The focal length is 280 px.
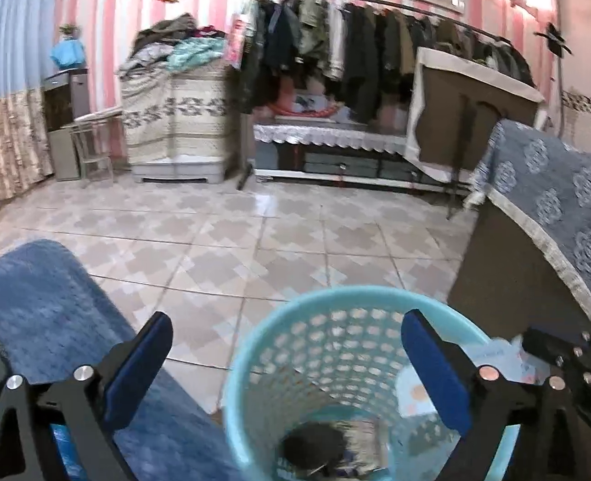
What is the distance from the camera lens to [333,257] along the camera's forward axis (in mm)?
1220

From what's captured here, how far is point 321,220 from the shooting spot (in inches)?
59.41

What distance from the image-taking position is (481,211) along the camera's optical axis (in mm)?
688

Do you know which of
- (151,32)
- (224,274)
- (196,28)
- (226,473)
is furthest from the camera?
(196,28)

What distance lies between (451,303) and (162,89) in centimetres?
194.8

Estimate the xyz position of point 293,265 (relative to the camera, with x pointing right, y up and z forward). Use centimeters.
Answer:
(-0.9, -10.0, 115.8)

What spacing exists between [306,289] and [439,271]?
0.63 m

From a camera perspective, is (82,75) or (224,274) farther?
(82,75)

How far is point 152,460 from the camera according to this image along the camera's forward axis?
13.0 cm

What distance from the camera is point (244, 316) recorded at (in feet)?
2.96

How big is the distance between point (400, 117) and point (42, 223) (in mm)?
2725

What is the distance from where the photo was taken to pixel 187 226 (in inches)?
54.41

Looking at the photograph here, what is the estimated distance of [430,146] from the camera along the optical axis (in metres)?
1.52

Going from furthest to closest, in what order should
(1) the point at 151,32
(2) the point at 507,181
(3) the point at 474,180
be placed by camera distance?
1. (1) the point at 151,32
2. (3) the point at 474,180
3. (2) the point at 507,181

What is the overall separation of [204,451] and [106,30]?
295.2 cm

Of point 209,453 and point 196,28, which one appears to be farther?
point 196,28

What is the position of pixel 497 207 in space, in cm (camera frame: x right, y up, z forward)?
(53.5, 8.4, 60.8)

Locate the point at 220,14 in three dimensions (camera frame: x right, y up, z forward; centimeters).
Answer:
(-56.3, 173.9, 162.1)

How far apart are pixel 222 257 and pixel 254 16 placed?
1405 mm

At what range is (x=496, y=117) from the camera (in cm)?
139.0

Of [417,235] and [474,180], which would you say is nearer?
[474,180]

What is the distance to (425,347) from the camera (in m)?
0.09

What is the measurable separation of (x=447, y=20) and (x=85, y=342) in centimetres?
234.0
